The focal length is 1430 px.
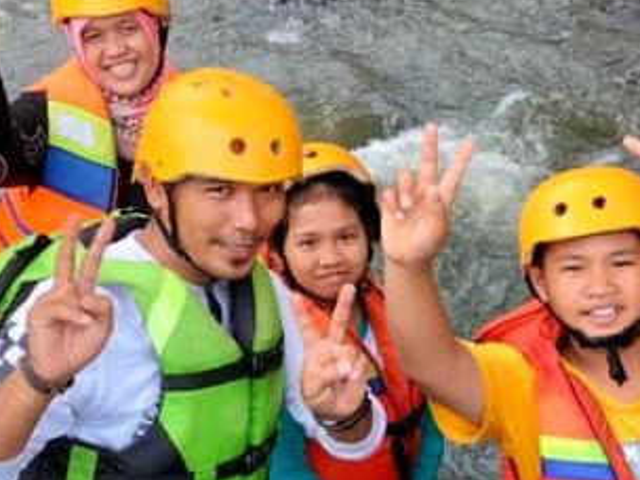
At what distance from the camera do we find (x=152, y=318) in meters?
2.87

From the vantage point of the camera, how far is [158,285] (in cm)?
290

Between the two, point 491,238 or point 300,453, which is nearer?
point 300,453

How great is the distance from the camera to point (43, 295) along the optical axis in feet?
8.58

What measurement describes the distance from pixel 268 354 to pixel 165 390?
28 cm

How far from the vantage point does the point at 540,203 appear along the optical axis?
11.5 ft

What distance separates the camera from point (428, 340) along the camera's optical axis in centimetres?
320

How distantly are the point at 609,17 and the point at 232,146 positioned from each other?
6418 mm

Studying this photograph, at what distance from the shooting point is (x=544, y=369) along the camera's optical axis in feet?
11.3

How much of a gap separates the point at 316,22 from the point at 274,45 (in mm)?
374

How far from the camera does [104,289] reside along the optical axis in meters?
2.88

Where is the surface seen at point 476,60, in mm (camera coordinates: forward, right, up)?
(8716, 940, 1087)

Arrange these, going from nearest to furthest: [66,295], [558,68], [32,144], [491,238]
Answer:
[66,295] < [32,144] < [491,238] < [558,68]

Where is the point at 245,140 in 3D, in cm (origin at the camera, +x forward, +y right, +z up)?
(304, -16, 21)

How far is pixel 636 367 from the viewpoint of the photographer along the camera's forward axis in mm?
3482

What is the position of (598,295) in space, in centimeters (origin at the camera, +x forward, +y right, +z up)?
(341, 65, -13)

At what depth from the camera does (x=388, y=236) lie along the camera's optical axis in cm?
312

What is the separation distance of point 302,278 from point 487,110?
469cm

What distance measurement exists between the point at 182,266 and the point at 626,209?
110 cm

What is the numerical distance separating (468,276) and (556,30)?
8.35ft

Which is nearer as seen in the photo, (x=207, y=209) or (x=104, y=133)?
(x=207, y=209)

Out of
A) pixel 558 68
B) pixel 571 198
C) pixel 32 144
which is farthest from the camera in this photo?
pixel 558 68

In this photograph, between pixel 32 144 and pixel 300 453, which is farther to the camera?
pixel 32 144
